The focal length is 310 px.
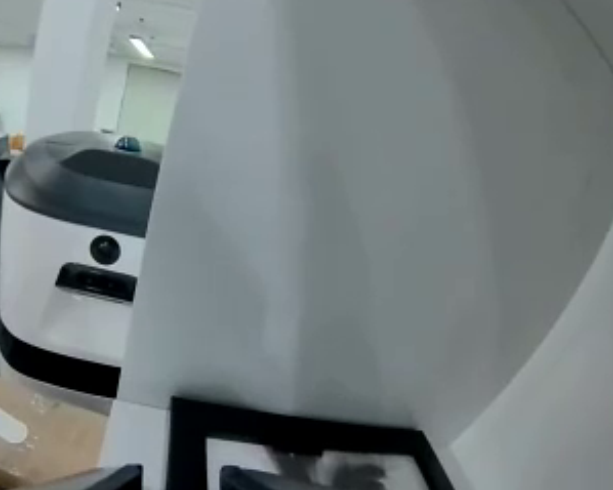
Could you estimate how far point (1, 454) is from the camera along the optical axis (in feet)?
0.701

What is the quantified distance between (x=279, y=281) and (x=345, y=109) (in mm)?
68

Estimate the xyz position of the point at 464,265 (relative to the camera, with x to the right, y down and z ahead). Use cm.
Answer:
(7.4, 0.7, 15.1)

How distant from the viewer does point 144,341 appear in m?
0.106

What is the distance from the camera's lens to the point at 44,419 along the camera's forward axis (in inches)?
11.72

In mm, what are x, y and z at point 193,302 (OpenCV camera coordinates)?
(-42, 21, 110)

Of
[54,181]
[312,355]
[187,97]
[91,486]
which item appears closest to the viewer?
[91,486]

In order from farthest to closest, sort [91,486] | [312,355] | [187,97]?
[312,355], [187,97], [91,486]

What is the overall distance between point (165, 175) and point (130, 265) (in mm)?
442

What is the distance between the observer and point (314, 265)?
123 millimetres

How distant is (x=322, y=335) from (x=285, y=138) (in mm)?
77

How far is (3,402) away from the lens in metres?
0.274

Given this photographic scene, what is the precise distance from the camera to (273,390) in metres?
0.126

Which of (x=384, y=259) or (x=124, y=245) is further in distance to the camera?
(x=124, y=245)

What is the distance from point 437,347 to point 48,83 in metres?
1.330

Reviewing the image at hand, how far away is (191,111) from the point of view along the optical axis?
103 millimetres

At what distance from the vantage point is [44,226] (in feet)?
1.269

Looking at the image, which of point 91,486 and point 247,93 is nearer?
point 91,486

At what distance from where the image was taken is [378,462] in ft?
0.433

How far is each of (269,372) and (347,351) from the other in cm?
3.5

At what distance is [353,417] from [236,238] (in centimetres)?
10.5

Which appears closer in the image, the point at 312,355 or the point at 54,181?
the point at 312,355

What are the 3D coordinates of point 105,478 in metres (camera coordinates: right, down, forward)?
(-0.052, 0.066, 0.058)
